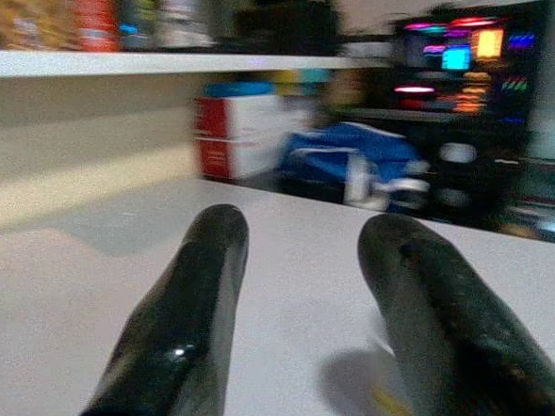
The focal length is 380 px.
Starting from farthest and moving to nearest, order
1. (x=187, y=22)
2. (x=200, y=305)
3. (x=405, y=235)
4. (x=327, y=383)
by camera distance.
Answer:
1. (x=187, y=22)
2. (x=327, y=383)
3. (x=405, y=235)
4. (x=200, y=305)

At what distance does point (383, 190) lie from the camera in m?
0.743

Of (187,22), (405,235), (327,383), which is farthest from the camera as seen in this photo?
(187,22)

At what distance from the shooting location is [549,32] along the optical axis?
847 millimetres

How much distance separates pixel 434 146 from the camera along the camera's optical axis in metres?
0.846

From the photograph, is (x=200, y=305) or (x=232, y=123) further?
(x=232, y=123)

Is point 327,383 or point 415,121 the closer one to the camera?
point 327,383

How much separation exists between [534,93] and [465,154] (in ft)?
0.841

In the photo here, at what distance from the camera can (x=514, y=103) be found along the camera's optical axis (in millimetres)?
928

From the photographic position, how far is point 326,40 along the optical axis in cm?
100.2

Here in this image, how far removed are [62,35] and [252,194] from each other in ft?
1.369

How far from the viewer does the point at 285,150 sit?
2.861 feet

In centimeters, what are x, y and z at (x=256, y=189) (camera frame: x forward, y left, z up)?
(80.1, 4.4, 3.9)

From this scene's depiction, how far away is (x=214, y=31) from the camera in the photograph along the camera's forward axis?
0.952 meters

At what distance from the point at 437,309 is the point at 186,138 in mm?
924

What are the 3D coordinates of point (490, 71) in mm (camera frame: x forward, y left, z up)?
(935, -527, 340)

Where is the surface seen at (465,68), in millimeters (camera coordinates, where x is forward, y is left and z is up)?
(964, -479, 358)

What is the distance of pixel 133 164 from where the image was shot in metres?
0.856

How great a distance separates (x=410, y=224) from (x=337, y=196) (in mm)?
704

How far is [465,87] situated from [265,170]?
0.563 meters

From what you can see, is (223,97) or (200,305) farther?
(223,97)

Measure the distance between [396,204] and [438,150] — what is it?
19.7 cm

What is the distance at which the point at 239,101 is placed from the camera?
2.827 feet
